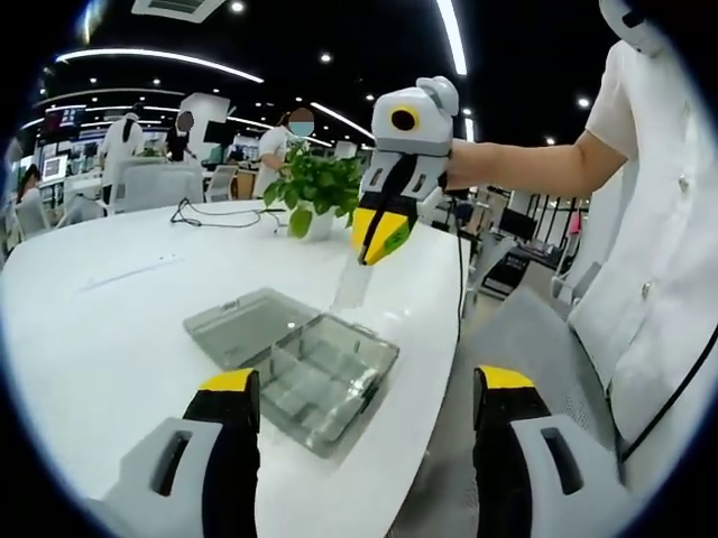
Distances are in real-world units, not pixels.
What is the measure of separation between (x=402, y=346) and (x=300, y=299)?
0.655ft

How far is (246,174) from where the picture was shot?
13.174ft

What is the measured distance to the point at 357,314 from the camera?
42.4 centimetres

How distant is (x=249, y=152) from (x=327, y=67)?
265.6cm

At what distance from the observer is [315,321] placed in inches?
12.02

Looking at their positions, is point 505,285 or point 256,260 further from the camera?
point 505,285

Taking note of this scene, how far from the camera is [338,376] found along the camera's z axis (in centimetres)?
27.3

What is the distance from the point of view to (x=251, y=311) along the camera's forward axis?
0.314 m

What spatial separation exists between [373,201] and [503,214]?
340.0cm

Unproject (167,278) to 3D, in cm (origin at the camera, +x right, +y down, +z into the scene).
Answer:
(-38.1, 2.1, 34.2)

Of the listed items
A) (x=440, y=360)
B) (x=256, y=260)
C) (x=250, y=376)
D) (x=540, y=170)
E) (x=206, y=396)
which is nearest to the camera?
(x=206, y=396)

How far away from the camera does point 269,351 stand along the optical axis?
0.234 metres

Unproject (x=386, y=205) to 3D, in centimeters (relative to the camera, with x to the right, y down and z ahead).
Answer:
(2.0, -5.6, 20.7)

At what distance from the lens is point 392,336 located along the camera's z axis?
1.247ft

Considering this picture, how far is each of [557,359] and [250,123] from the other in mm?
6398

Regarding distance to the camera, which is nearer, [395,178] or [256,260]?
[395,178]

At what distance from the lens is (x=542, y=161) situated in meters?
0.232
